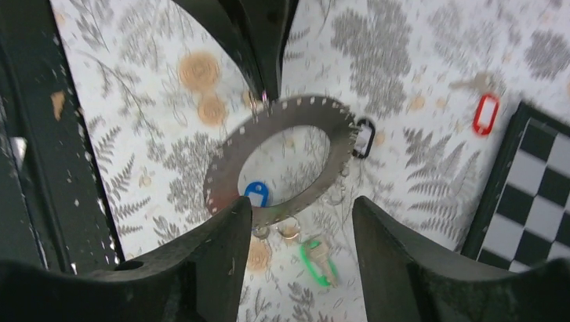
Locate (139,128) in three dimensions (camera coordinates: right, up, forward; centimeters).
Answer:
(-13.8, 3.1, 32.9)

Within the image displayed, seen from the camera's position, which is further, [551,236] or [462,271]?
[551,236]

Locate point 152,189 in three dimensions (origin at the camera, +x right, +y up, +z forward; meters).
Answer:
(-0.124, -0.027, 0.326)

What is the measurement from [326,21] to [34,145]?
0.30 metres

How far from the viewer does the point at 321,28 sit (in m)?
0.35

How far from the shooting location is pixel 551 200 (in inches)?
13.12

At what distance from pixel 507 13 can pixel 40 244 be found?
53.4 centimetres

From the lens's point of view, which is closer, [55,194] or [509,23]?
[55,194]

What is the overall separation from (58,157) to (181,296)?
0.32m

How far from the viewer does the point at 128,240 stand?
0.32 m

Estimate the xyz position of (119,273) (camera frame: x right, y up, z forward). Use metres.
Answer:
(-0.033, -0.023, 0.070)

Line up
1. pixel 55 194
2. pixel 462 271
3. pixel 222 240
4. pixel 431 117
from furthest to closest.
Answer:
pixel 431 117, pixel 55 194, pixel 222 240, pixel 462 271

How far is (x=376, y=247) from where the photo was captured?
0.10 m

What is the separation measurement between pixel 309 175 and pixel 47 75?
0.865 feet

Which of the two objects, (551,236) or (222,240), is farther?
(551,236)

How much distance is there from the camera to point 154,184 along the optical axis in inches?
12.87

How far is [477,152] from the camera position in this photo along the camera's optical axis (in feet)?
1.16

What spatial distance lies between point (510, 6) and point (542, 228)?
0.815ft

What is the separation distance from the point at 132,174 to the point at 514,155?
380 millimetres

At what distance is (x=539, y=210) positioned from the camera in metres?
0.33

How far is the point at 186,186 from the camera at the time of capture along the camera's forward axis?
329mm

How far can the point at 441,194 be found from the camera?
347mm

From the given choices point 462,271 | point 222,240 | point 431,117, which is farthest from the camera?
point 431,117
